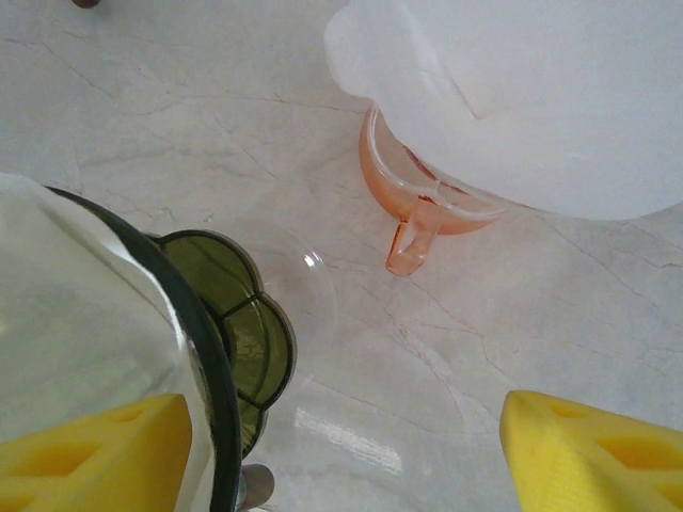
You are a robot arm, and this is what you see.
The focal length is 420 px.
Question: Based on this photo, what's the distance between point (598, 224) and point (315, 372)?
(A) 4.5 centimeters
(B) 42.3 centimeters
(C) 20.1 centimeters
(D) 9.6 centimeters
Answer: (C) 20.1 centimeters

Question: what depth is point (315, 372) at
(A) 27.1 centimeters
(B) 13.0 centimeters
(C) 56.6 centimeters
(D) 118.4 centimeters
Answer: (A) 27.1 centimeters

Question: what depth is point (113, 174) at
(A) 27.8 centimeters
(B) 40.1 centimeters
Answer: (A) 27.8 centimeters

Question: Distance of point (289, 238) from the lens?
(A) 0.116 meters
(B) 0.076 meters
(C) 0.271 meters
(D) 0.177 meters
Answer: (C) 0.271 meters

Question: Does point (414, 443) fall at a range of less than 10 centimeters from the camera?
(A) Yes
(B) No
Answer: (B) No

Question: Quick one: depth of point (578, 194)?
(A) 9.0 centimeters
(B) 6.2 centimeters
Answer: (A) 9.0 centimeters

